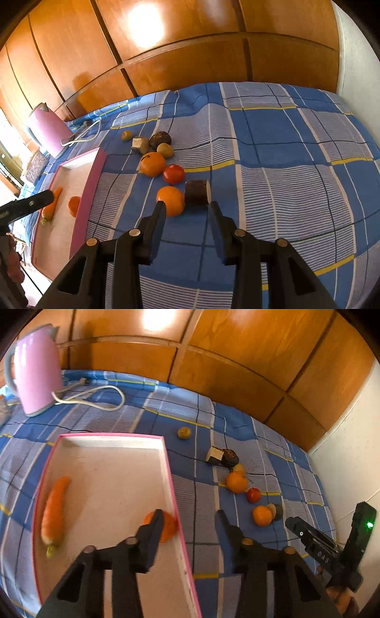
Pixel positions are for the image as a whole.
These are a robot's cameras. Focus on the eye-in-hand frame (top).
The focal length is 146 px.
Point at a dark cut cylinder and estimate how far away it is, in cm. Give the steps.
Position in the image: (197, 192)
Opposite edges: (196, 180), (198, 206)
Size in the image = √((198 - 196)² + (206 - 180)²) = 26 px
Actual size ≈ 2.9 cm
Depth = focal length × actual size / size in the image = 146 × 2.9 / 26 = 16.3 cm
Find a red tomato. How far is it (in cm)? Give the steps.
Position in the image: (174, 174)
Opposite edges: (163, 178), (184, 170)
Size in the image = √((184 - 163)² + (178 - 170)²) = 22 px
Actual size ≈ 3.1 cm
Depth = focal length × actual size / size in the image = 146 × 3.1 / 22 = 20.6 cm
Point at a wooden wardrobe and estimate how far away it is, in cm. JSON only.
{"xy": [190, 47], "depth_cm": 31.6}
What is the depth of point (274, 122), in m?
0.24
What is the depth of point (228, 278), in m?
0.11
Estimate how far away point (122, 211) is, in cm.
20.0
